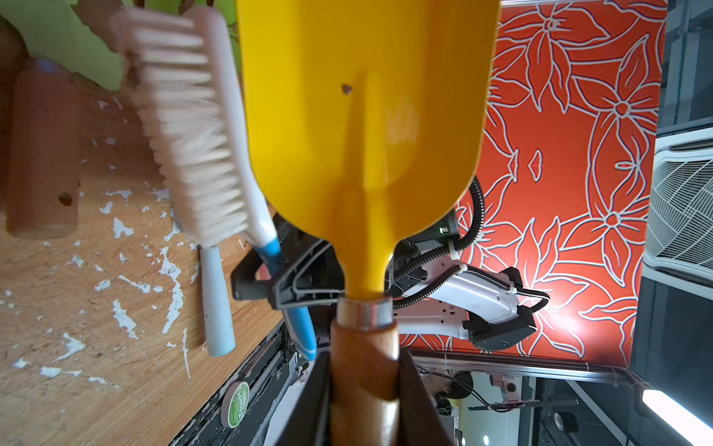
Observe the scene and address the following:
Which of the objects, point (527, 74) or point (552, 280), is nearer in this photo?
point (527, 74)

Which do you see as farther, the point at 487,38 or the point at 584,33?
the point at 584,33

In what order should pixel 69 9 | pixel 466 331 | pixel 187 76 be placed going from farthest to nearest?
pixel 466 331 > pixel 69 9 > pixel 187 76

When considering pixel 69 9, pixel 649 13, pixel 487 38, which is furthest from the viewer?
pixel 649 13

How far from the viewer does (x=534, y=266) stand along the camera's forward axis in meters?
0.776

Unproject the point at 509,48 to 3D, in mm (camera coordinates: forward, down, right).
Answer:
(720, -468, 438)

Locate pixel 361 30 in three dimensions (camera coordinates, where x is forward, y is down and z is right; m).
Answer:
(0.072, -0.051, 0.002)

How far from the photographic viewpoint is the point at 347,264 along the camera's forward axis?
80 mm

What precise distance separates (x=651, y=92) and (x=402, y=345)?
0.950 metres

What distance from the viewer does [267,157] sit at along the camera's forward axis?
0.252 ft

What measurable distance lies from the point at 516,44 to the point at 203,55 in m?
0.908

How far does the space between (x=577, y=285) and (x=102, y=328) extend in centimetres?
102.4

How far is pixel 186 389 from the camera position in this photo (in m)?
0.257

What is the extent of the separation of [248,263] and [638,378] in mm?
1127

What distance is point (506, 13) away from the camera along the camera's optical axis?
713 millimetres

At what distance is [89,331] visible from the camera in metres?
0.175

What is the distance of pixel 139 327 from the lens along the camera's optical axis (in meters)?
0.208

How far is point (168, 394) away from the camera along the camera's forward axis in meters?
0.236

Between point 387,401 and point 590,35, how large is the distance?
1.024 m

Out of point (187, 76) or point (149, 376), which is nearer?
point (187, 76)

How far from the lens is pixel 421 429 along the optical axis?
0.209 feet

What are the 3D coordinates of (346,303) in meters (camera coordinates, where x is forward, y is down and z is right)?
(0.077, 0.022, -0.003)

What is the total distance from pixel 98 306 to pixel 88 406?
0.061 m
